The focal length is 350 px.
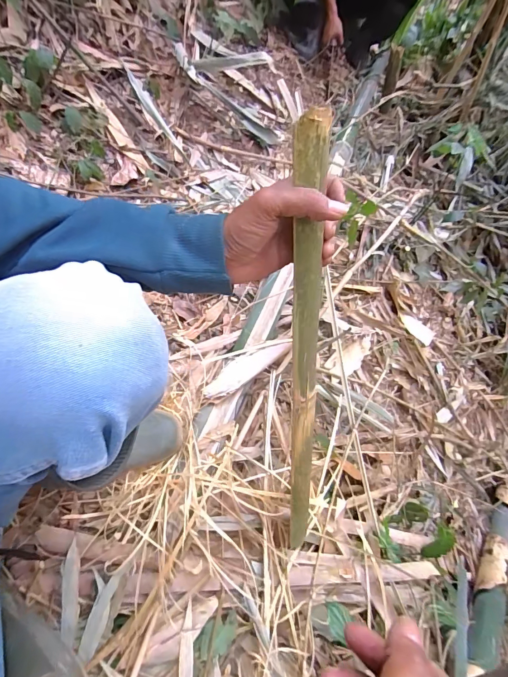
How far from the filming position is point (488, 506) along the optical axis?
1.220 m

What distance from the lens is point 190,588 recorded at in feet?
1.705

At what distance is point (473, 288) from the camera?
1403 mm

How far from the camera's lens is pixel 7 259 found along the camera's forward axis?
277 mm

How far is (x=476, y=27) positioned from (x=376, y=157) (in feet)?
2.194

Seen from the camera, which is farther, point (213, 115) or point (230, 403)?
point (213, 115)

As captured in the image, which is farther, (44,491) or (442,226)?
(442,226)

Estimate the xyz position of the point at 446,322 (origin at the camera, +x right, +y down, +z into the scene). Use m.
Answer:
(0.747, -0.062, 1.364)

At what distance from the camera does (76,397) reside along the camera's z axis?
191mm

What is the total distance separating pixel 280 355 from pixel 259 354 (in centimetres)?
4.5

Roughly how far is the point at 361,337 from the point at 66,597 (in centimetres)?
81.5

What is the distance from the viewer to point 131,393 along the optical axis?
0.722 ft

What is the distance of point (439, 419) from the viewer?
1164 millimetres

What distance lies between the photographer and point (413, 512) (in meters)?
0.724

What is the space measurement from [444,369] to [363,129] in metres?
0.923

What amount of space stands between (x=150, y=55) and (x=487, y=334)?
5.135 feet

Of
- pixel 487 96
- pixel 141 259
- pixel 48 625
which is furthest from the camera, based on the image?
pixel 487 96

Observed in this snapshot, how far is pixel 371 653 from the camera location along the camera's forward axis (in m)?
0.186

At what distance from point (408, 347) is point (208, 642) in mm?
947

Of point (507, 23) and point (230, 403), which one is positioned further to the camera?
point (507, 23)

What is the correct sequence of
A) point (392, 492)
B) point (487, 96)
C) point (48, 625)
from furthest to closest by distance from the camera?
point (487, 96) > point (392, 492) > point (48, 625)

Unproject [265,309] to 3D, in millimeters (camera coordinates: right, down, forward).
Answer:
(26, -62, 764)

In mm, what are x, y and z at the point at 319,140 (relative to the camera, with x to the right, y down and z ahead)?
(48, -147, 261)
